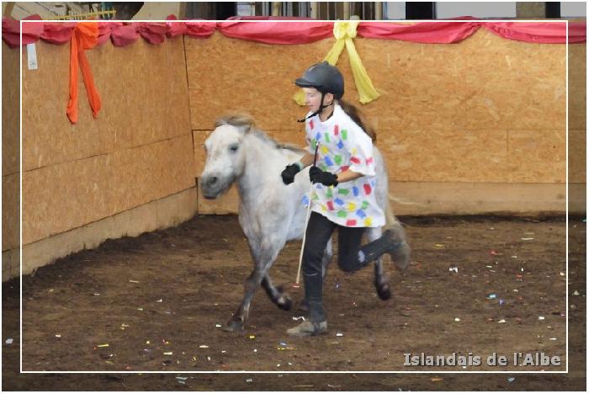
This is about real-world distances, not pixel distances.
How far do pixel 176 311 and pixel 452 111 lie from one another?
2797 mm

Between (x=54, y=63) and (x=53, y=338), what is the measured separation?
2466mm

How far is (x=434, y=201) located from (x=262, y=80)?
5.15ft

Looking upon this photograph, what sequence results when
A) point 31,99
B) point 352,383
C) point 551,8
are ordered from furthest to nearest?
point 551,8 > point 31,99 > point 352,383

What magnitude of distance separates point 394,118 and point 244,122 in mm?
2768

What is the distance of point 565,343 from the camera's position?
10611 millimetres

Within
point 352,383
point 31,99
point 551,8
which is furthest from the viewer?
point 551,8

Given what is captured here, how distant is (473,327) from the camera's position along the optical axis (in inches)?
440

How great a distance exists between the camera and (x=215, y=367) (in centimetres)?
1005

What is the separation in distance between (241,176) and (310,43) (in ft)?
5.98

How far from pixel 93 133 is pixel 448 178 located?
2.66 m

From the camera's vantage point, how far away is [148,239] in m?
12.9

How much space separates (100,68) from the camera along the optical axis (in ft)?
43.1

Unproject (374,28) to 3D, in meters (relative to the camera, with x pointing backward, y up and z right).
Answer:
(-12.54, 1.18, 0.56)

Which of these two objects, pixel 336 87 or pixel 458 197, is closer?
pixel 336 87

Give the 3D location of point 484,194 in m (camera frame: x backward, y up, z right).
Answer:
(-13.02, 0.02, 1.38)

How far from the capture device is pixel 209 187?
33.8ft

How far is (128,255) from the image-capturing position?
12889mm

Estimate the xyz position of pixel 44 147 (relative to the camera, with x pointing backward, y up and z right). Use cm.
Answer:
(-1270, 35, -177)

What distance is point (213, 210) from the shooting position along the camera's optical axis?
502 inches

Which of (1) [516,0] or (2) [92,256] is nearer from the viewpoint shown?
(1) [516,0]

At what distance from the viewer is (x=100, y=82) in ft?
42.9

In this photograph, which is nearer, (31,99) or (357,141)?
(357,141)
